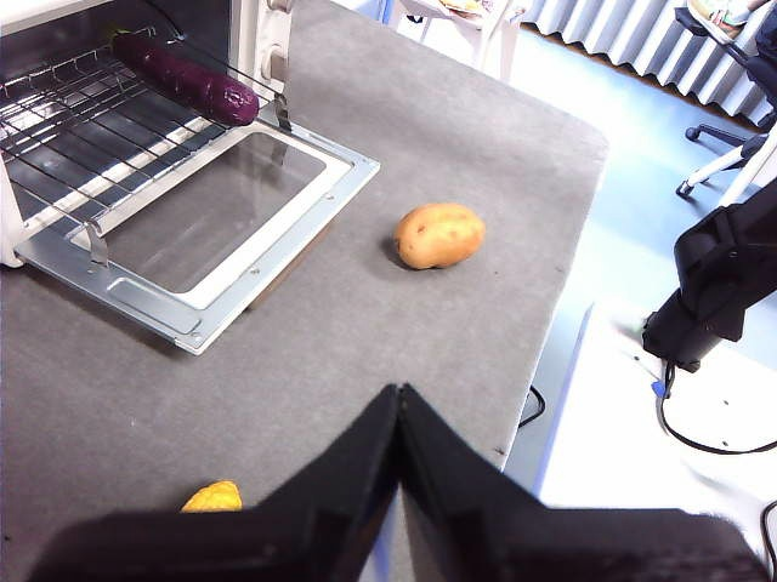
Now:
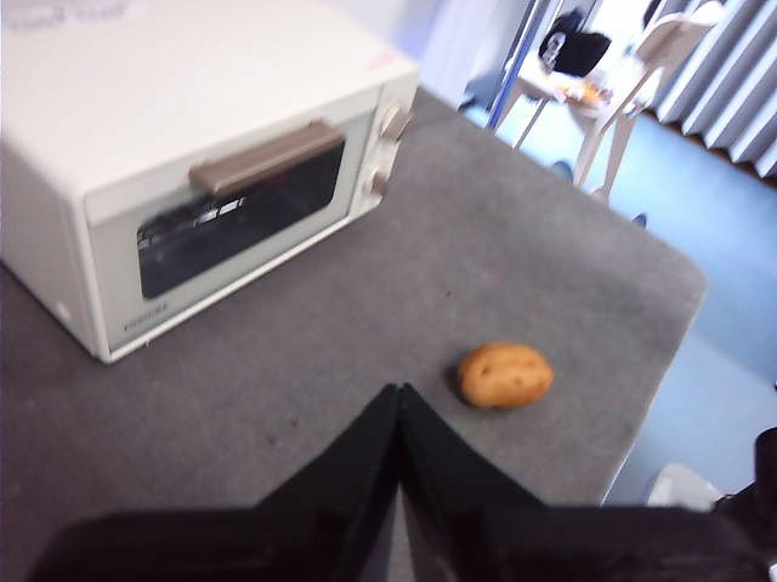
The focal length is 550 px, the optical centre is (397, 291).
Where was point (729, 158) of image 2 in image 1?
[609, 61]
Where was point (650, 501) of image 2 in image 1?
[589, 327]
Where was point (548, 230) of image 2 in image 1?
[456, 110]
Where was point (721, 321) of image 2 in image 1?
[622, 211]
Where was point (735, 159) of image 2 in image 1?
[615, 62]
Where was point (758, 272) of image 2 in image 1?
[648, 162]
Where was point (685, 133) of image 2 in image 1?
[566, 42]
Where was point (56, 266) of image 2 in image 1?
out of view
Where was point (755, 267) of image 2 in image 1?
[645, 158]
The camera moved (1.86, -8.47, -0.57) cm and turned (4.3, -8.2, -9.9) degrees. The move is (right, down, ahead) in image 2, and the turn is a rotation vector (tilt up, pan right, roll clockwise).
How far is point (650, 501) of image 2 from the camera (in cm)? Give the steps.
Same point in image 1: (589, 327)
Lens distortion: small
Corrected for the turn = (589, 327) rotated by (-4.3, 8.2, 9.9) degrees = (671, 414)
Parallax in y = 414 - 501 = -87 px
Pixels from centre = 414 - 291 = 123 px
Depth = (focal length × move down - pixels from centre × move ahead) / parallax = (550 × (-8.47) - 123 × (-0.57)) / (-87) = (-4658.5 - (-70.11)) / (-87) = -4588.39 / (-87) = 52.7 cm
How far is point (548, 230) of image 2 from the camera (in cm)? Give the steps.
Same point in image 1: (456, 110)
Lens distortion: small
Corrected for the turn = (456, 110) rotated by (-4.3, 8.2, 9.9) degrees = (562, 170)
Parallax in y = 170 - 230 = -60 px
Pixels from centre = 170 - 291 = -121 px
Depth = (focal length × move down - pixels from centre × move ahead) / parallax = (550 × (-8.47) - (-121) × (-0.57)) / (-60) = (-4658.5 - 68.97) / (-60) = -4727.47 / (-60) = 78.8 cm
